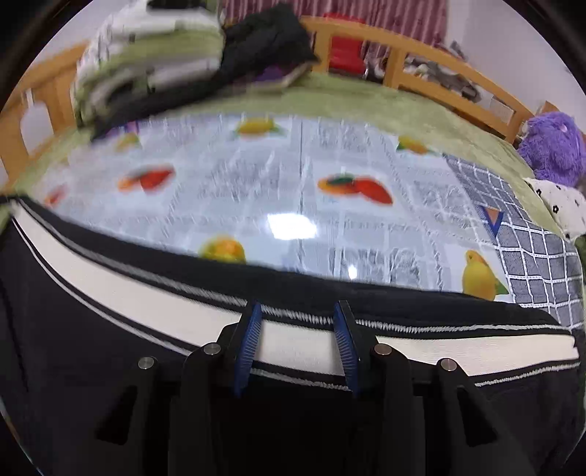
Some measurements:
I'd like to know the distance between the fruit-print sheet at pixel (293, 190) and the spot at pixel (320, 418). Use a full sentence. From the fruit-print sheet at pixel (293, 190) to the spot at pixel (320, 418) it is 0.193 m.
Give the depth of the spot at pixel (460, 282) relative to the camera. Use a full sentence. The depth at the spot at pixel (460, 282) is 0.166 m.
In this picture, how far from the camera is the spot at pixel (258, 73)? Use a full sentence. The estimated depth of the spot at pixel (258, 73) from the camera is 0.432 m.
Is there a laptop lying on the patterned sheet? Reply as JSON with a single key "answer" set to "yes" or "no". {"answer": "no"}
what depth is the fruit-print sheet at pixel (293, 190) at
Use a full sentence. The depth of the fruit-print sheet at pixel (293, 190) is 0.217 m.
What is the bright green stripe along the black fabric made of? The wide stripe on the black fabric is white or cream, not bright green, and it looks like cloth.
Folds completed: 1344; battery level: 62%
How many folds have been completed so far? 1344 folds
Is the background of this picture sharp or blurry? Blurry
